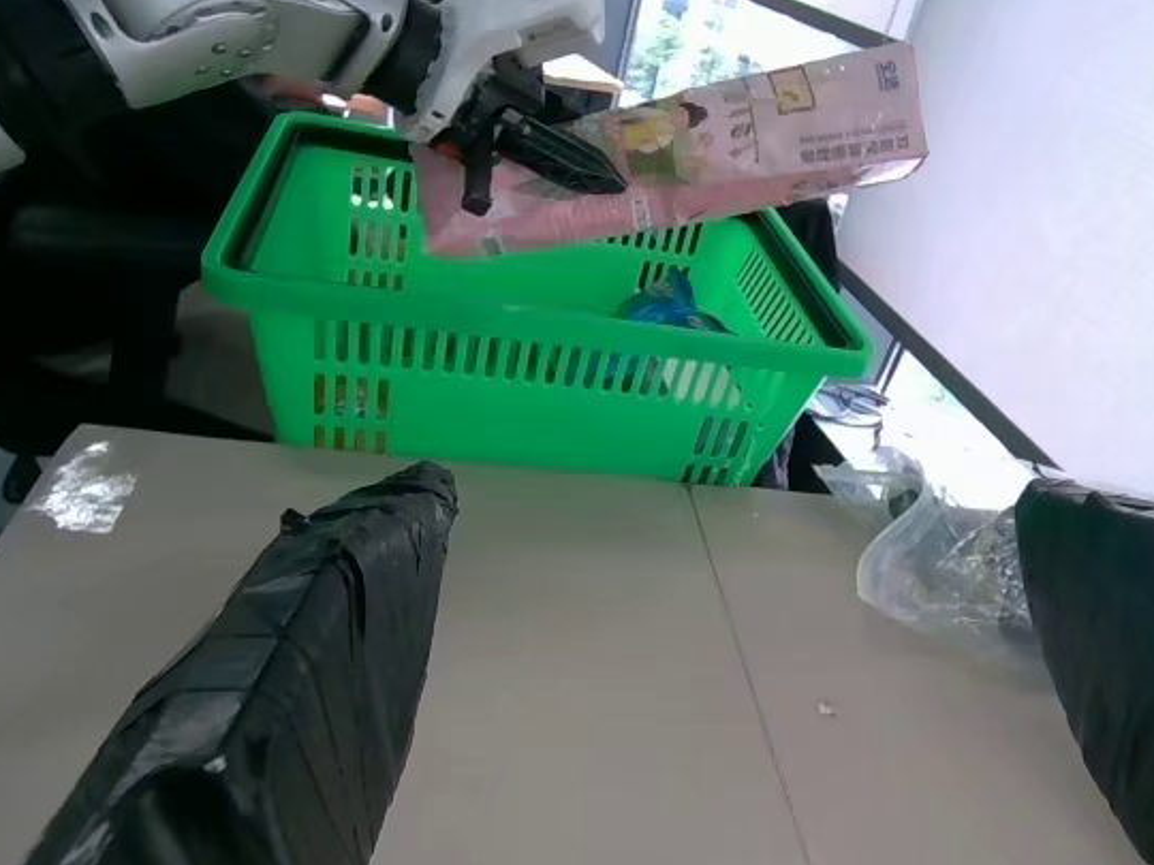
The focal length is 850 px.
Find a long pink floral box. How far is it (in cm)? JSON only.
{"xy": [678, 152], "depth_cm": 41.9}
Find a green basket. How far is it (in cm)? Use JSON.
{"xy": [520, 387], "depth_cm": 53.5}
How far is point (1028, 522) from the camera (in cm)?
9.8
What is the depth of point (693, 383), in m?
0.56
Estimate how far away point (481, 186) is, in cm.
39.1
